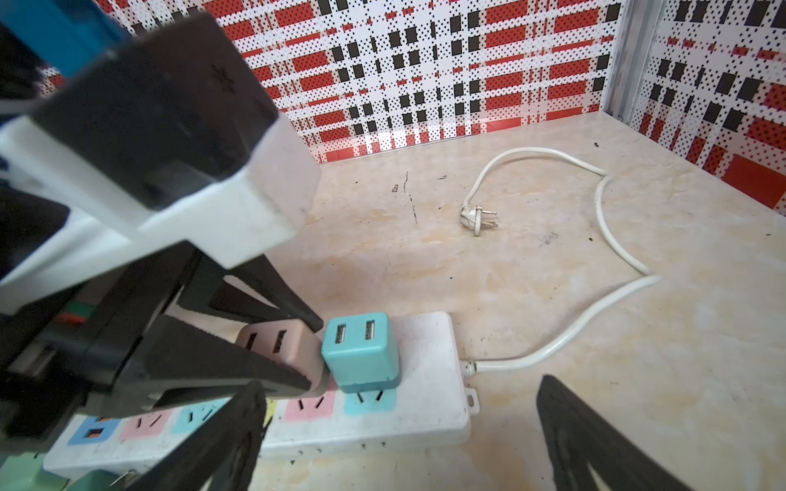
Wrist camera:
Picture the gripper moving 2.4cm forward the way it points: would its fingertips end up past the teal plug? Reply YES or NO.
NO

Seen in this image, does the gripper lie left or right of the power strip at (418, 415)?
left

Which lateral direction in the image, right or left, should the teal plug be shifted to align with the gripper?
right

